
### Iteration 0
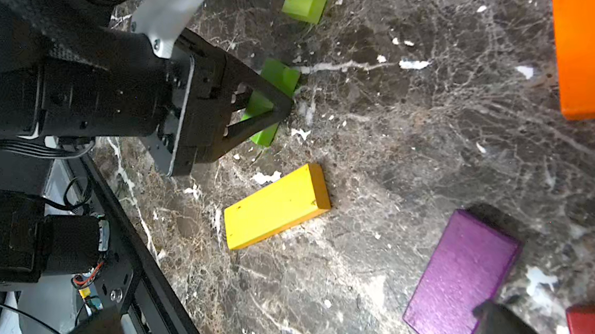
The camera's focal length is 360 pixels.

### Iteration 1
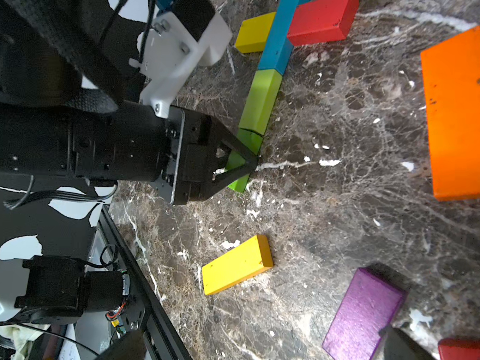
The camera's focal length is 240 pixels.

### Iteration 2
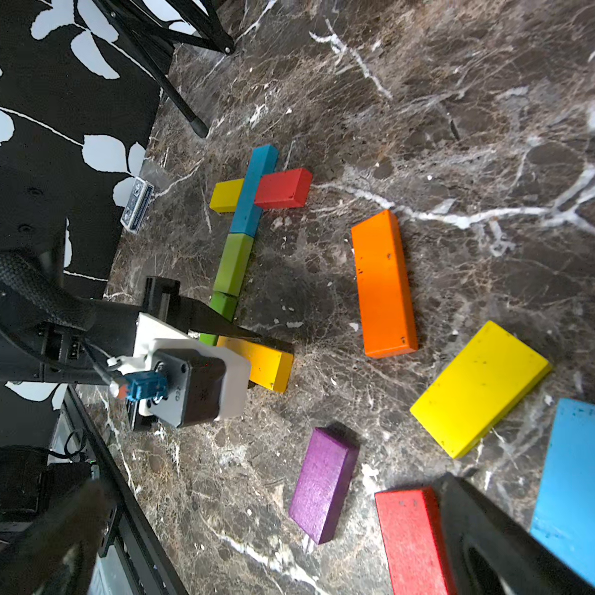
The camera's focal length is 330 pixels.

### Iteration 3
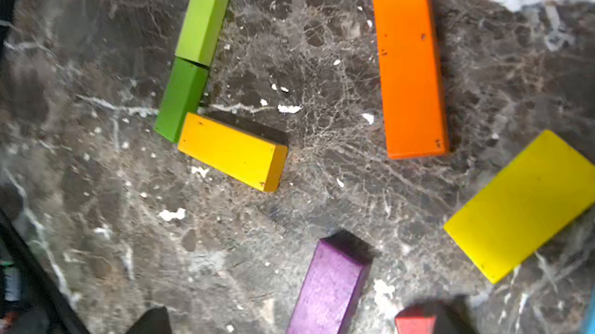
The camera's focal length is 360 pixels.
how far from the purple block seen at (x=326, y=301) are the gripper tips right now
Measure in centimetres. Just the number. 10.9
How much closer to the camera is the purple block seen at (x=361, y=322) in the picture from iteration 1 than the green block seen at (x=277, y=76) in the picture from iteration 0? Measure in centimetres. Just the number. 12.0
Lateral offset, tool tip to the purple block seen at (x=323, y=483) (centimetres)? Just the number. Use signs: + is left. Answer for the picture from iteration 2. -3.5
